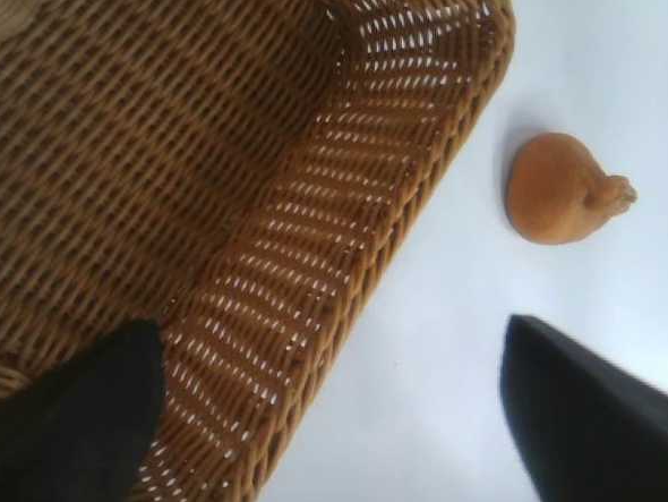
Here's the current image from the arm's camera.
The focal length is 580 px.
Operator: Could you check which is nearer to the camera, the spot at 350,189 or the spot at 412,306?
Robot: the spot at 350,189
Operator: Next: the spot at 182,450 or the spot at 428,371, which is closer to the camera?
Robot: the spot at 182,450
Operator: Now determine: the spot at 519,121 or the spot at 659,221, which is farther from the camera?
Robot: the spot at 659,221
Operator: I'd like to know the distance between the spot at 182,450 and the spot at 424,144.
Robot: 15.1 cm
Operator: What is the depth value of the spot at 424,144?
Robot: 23.9 cm
